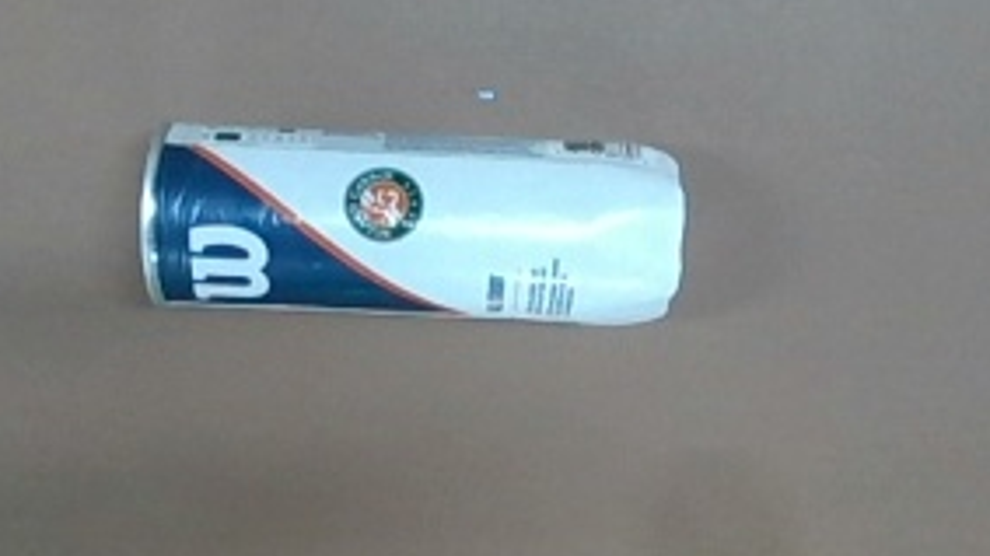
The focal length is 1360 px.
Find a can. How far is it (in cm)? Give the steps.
Pixel: (257, 218)
Endpoints: (141, 214), (679, 235)
Span in the image = √((679 - 141)² + (235 - 214)²) = 538 px
Physical span ≈ 20.9 cm
Depth = focal length × physical span / span in the image = 1360 × 20.9 / 538 = 52.8 cm
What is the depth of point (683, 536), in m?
0.623
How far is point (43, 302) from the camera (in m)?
0.602
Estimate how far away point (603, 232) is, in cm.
52.7
